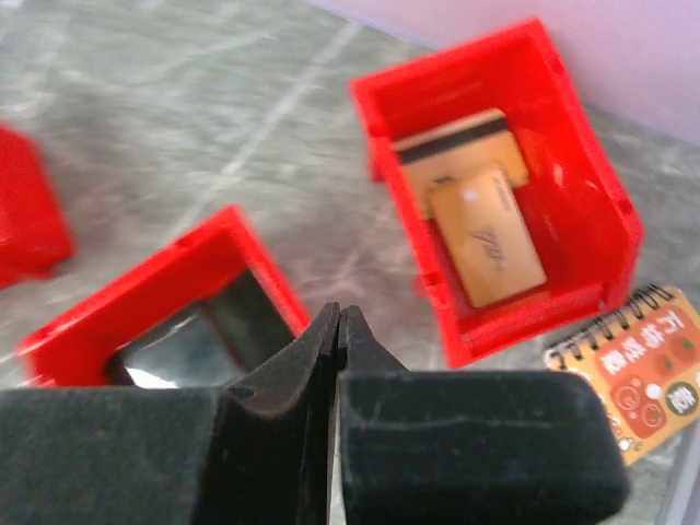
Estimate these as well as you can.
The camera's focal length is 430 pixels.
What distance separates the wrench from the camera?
Wrench not visible
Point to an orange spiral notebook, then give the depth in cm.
(x=646, y=361), 28.4 centimeters
